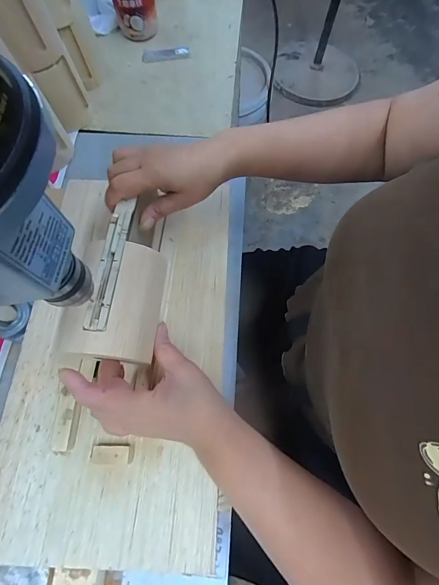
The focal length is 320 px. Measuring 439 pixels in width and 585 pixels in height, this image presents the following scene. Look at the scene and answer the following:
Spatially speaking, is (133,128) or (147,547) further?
(133,128)

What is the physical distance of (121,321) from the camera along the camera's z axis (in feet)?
0.884

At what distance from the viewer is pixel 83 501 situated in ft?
0.997

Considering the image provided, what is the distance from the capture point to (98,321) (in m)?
0.265

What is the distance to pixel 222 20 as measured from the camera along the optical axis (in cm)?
53.5

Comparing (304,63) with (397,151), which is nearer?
(397,151)

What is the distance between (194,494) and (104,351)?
15.6cm

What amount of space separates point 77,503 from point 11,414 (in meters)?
0.104

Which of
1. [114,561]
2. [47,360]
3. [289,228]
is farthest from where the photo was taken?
[289,228]

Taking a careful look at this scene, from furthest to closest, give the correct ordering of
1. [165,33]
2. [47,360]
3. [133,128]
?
[165,33], [133,128], [47,360]

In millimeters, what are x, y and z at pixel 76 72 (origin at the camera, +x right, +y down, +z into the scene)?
(-202, -312, 420)

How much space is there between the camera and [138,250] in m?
0.287

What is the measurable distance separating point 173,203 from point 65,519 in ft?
0.964

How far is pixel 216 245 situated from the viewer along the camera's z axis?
37.5cm

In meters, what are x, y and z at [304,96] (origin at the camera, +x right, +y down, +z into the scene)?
(0.383, -0.891, 1.334)

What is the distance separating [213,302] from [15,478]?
24.0cm

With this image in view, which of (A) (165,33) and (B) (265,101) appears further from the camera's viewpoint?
(B) (265,101)

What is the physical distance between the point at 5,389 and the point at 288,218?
102.5cm

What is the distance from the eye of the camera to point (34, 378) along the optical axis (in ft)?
1.102

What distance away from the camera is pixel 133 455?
313 mm

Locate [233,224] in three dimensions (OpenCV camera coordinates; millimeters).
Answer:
(18, -92, 408)

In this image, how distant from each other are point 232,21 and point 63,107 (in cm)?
35.7

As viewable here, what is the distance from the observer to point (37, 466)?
1.030 feet
